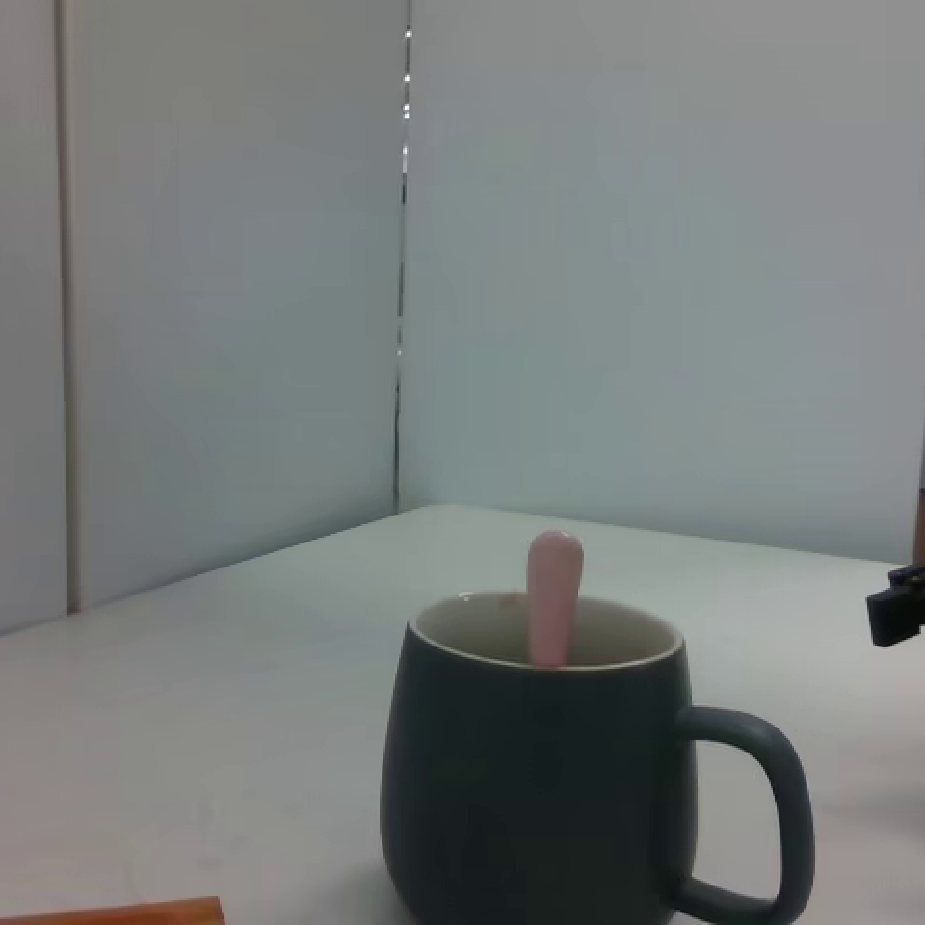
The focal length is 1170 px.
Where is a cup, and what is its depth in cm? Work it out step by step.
Location: (538, 781)
Opposite edges: (386, 759), (796, 759)
Apparent span = 796 − 386 = 410 px
True span ≈ 11.0 cm
Distance = focal length × true span ÷ apparent span = 1170 × 11.0 ÷ 410 = 31.4 cm
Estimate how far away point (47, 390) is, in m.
0.62
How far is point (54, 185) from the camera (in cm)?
61.5
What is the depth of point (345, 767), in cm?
46.0
